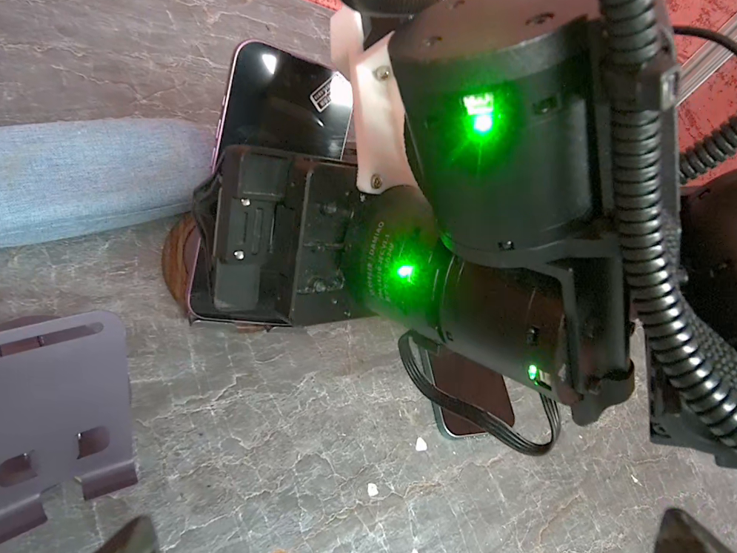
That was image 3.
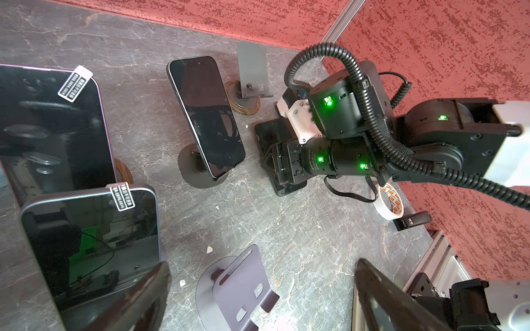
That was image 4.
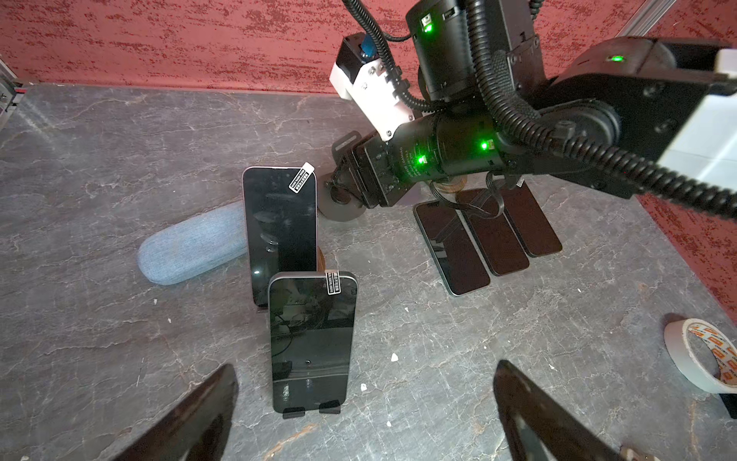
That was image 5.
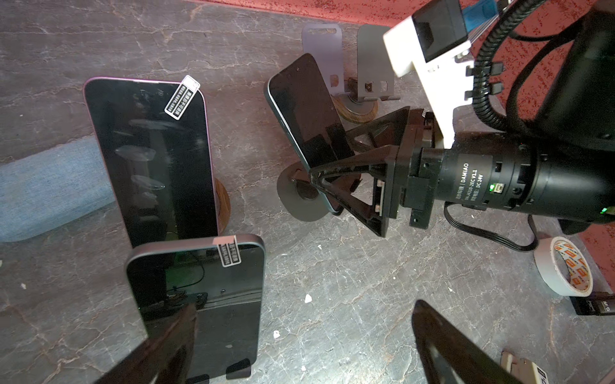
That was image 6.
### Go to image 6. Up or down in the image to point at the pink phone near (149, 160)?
up

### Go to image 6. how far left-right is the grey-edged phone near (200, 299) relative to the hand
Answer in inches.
left by 2.5 inches

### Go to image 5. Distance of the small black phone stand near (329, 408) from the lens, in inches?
10.3 inches

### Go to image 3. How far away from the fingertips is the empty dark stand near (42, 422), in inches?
7.4 inches

